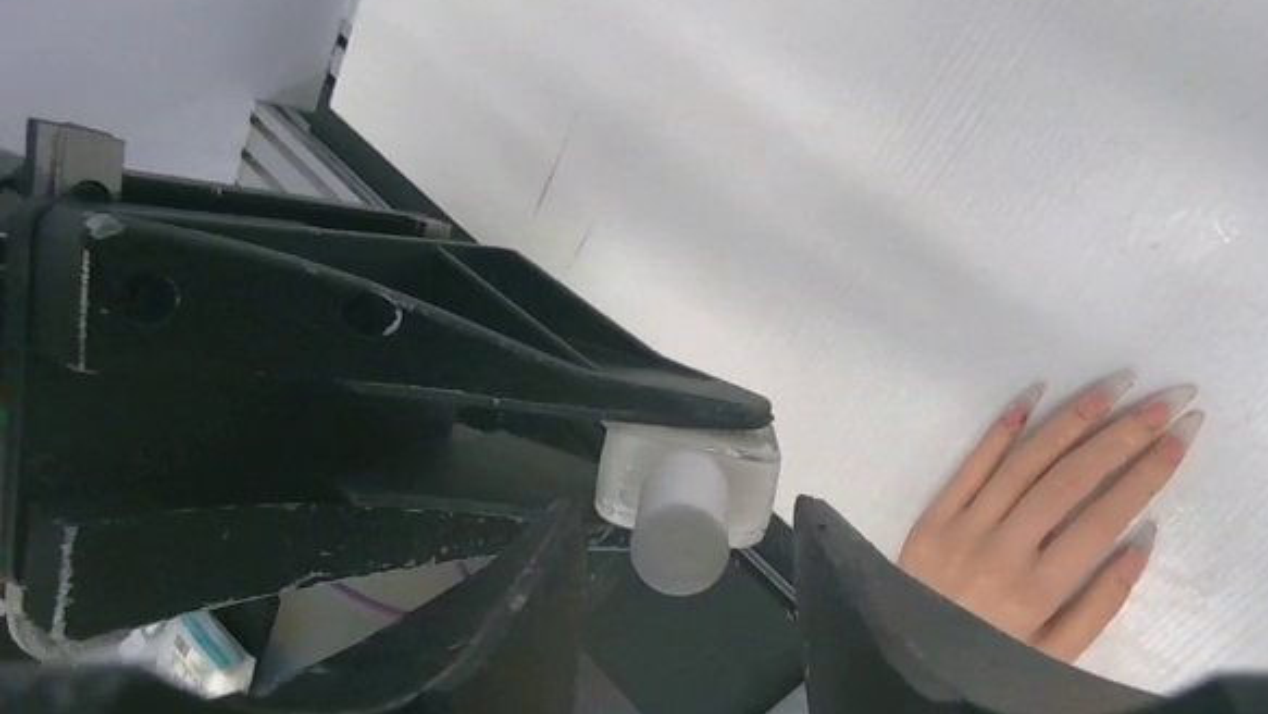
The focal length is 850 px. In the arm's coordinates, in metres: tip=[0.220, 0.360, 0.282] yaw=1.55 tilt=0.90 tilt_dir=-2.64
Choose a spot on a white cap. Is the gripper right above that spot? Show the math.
White cap: at (679, 547)
Where the gripper would land: (690, 513)
Error right in the image ≈ 0.005 m
Error up in the image ≈ -0.002 m
Image right, in the arm's axes = (cos(yaw), sin(yaw)) = (cos(1.55), sin(1.55)) = (0.021, 1.000)
Image up, in the arm's axes = (-sin(yaw), cos(yaw)) = (-1.000, 0.021)
Move = error right × image right + error up × image up = 0.005 × (0.021, 1.000) + (-0.002) × (-1.000, 0.021) = (0.002, 0.005) m
Target = tip + move = (0.220, 0.360) + (0.002, 0.005) = (0.222, 0.365) m
Length of the move = √(0.002² + 0.005²) = 0.005 m
Lined up (within 0.02 m)? 0.005 < 0.02, so yes
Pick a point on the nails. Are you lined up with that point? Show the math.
Nails: at (1153, 414)
Where the gripper would land: (690, 513)
Error right in the image ≈ 0.051 m
Error up in the image ≈ -0.010 m, after correcting for the viewing angle (in raw pixels, the point is above the landing spot)
Image right, in the arm's axes = (cos(yaw), sin(yaw)) = (cos(1.55), sin(1.55)) = (0.021, 1.000)
Image up, in the arm's axes = (-sin(yaw), cos(yaw)) = (-1.000, 0.021)
Move = error right × image right + error up × image up = 0.051 × (0.021, 1.000) + (-0.010) × (-1.000, 0.021) = (0.011, 0.051) m
Target = tip + move = (0.220, 0.360) + (0.011, 0.051) = (0.231, 0.411) m
Length of the move = √(0.011² + 0.051²) = 0.052 m
Lined up (within 0.02 m)? 0.052 ≥ 0.02, so no
